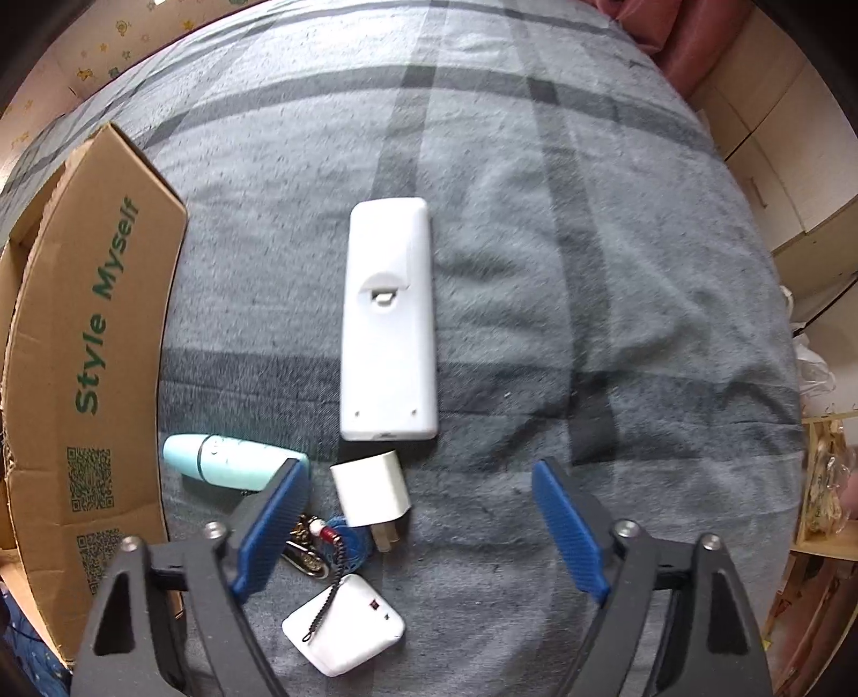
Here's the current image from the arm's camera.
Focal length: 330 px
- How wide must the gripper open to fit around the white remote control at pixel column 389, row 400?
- 4.5 centimeters
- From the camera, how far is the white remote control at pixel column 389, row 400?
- 14.9 centimeters
